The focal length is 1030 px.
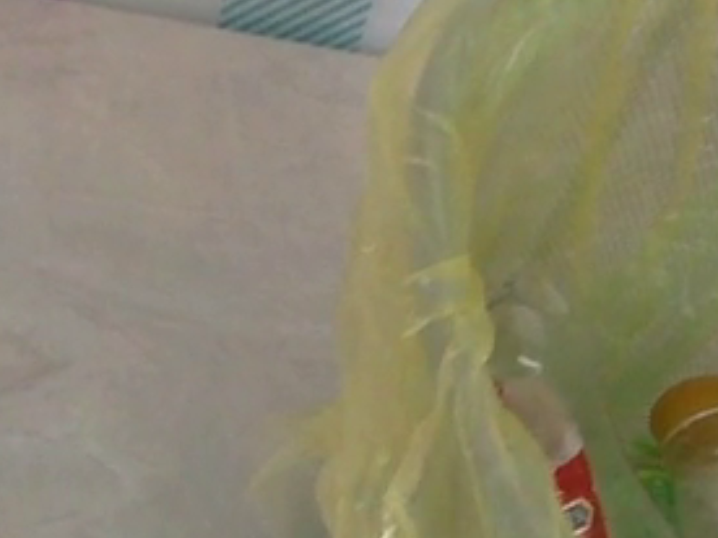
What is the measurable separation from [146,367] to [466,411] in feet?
1.075

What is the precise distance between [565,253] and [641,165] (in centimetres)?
4.9

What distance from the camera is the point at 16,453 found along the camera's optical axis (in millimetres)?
428

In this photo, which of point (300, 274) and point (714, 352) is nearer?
point (714, 352)

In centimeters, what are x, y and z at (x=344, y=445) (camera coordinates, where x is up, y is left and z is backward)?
(-2.8, 0.2, -16.7)

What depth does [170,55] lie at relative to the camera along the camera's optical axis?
577mm

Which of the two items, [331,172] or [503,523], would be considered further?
[331,172]

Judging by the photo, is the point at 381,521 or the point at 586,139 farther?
the point at 586,139

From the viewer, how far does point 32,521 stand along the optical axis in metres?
0.415

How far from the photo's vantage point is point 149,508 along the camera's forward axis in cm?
43.0

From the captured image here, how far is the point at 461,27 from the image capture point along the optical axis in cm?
21.2

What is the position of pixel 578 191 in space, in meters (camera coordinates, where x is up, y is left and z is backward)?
(0.027, -0.076, -0.353)

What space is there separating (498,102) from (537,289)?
4.26 inches

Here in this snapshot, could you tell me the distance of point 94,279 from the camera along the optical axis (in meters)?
0.483

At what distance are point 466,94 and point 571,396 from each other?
26.9 centimetres

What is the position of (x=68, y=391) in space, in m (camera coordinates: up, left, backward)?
(-0.053, 0.126, -0.449)

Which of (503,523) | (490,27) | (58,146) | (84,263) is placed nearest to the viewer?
(503,523)

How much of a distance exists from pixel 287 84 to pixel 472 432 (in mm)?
454

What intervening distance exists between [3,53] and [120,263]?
151 mm

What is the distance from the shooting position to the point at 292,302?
50.3cm

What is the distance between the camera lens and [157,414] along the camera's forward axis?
45.4 cm

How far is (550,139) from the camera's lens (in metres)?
0.315

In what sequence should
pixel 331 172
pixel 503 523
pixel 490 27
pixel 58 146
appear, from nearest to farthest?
pixel 503 523 < pixel 490 27 < pixel 58 146 < pixel 331 172
